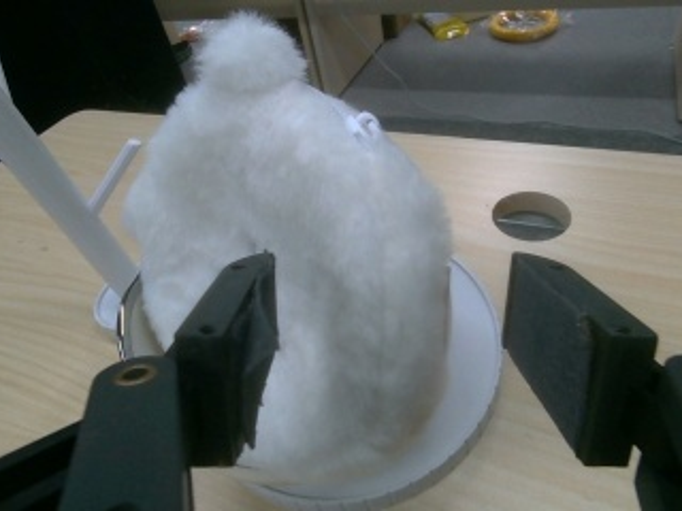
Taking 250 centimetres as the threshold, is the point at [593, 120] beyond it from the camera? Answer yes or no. No.
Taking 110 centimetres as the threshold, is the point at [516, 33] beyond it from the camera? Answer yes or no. Yes.
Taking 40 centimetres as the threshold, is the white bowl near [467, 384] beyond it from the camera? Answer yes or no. No.
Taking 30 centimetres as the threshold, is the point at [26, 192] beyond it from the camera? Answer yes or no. Yes.
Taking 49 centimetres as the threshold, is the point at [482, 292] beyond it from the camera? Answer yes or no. No.
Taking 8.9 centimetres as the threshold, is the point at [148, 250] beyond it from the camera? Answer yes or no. Yes.
